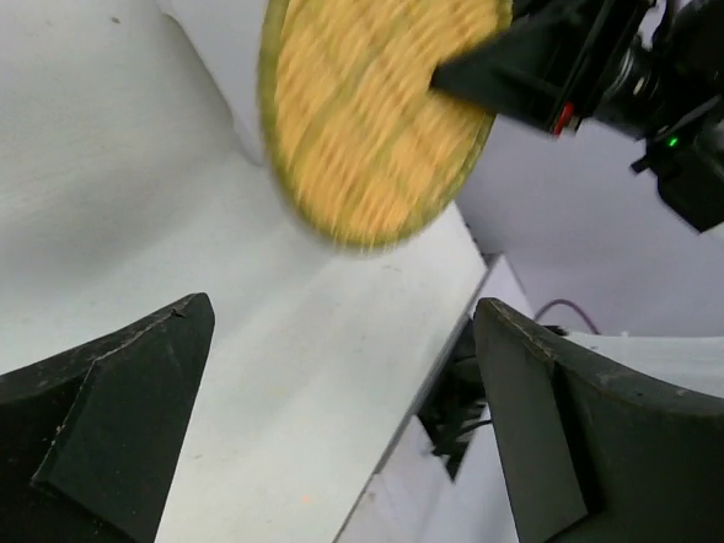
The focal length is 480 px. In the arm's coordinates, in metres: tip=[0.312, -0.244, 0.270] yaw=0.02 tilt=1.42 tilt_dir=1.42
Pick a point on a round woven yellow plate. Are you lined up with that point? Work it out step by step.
Round woven yellow plate: at (371, 150)
Going straight down, the gripper lands at: (61, 396)
Gap right in the picture ≈ 0.052 m
Gap up in the picture ≈ 0.108 m
Picture right, in the arm's axes = (cos(yaw), sin(yaw)) = (cos(0.02), sin(0.02)) = (1.000, 0.020)
Picture up, in the arm's axes = (-sin(yaw), cos(yaw)) = (-0.020, 1.000)
Move = gap right × picture right + gap up × picture up = 0.052 × (1.000, 0.020) + 0.108 × (-0.020, 1.000) = (0.050, 0.109) m
Goal = tip + move = (0.312, -0.244) + (0.050, 0.109) = (0.362, -0.135) m
Distance to move = √(0.050² + 0.109²) = 0.120 m
Lined up (within 0.02 m)? 0.120 ≥ 0.02, so no
